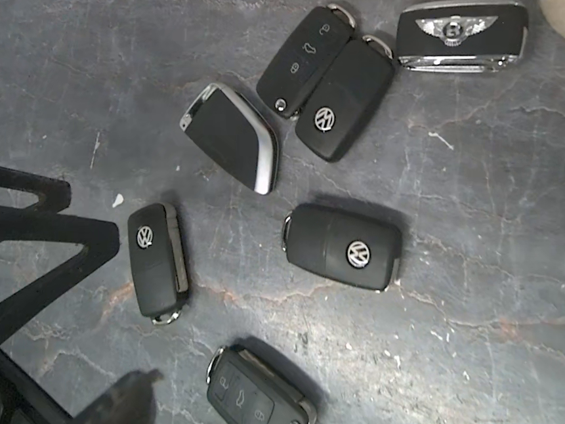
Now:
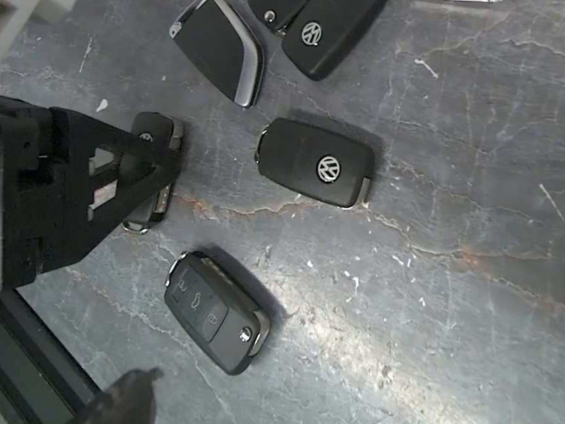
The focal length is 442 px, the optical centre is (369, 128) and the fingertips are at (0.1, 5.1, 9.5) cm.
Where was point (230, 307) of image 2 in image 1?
[276, 401]
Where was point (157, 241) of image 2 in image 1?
[191, 335]
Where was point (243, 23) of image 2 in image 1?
[253, 110]
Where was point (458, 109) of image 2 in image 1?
[477, 179]
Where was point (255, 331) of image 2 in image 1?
[304, 422]
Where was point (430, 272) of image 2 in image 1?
[470, 344]
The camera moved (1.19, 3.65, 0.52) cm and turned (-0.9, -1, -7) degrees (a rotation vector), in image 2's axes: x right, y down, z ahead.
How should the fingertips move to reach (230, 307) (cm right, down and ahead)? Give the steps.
In image 1: (276, 401)
Lens distortion: small, but non-square pixels can throw off triangulation
Depth ~ 23.0 cm
Right of the camera ~ -7.2 cm
Down from the camera ~ 8.7 cm
Offset = (right, down, depth) - fingertips = (-7.2, 8.7, 23.0) - (0.1, 5.1, 9.5) = (-7.3, 3.6, 13.5) cm
Would the fingertips close on that exact spot? no
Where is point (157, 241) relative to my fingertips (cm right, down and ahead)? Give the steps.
In image 1: (191, 335)
Lens distortion: small, but non-square pixels can throw off triangulation
Depth ~ 27.5 cm
Right of the camera ~ -13.2 cm
Down from the camera ~ 6.6 cm
Offset = (right, down, depth) - fingertips = (-13.2, 6.6, 27.5) - (0.1, 5.1, 9.5) = (-13.3, 1.5, 18.0) cm
Would the fingertips close on that exact spot? no
